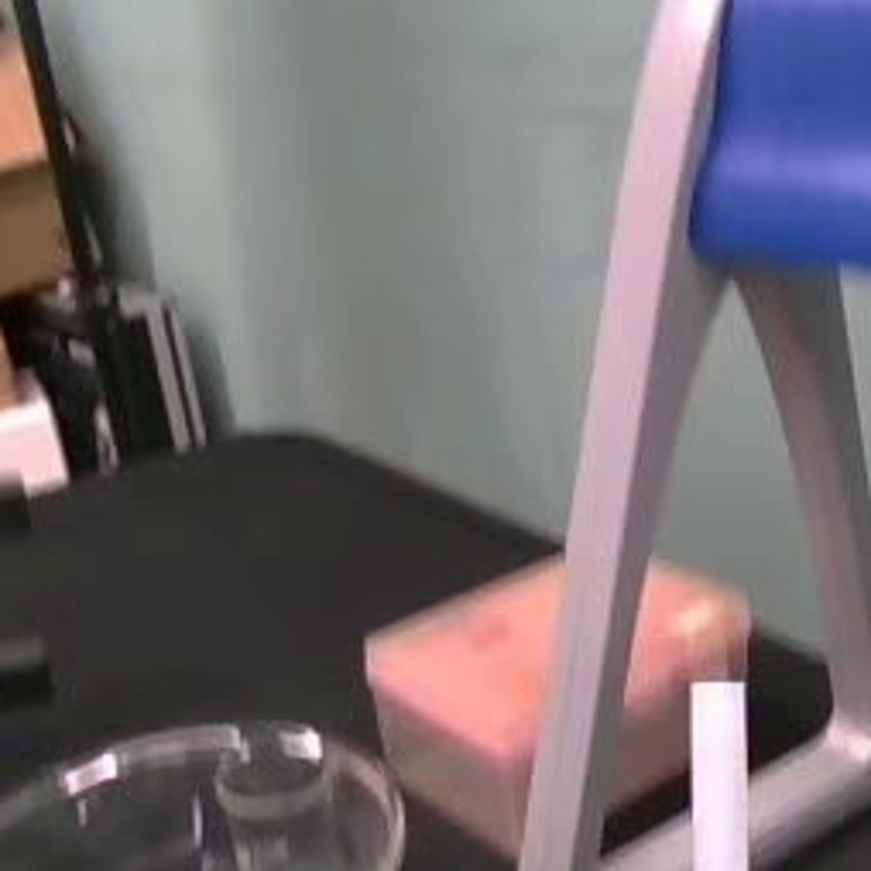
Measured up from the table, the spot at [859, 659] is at 5.0 cm.
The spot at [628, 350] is 17.9 cm above the table.
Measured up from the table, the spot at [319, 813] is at 10.4 cm.
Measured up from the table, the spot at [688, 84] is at 24.2 cm.
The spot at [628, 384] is 17.0 cm above the table.
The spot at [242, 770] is 11.1 cm above the table.
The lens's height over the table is 27.6 cm.
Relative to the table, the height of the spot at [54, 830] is 10.8 cm.
